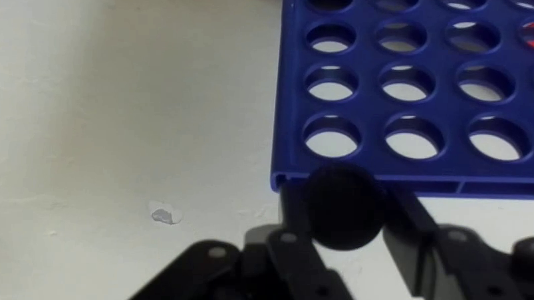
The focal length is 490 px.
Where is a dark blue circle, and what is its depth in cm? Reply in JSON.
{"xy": [344, 207], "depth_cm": 16.5}
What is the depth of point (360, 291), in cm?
33.8
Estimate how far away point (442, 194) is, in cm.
19.9
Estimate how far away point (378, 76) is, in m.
0.22
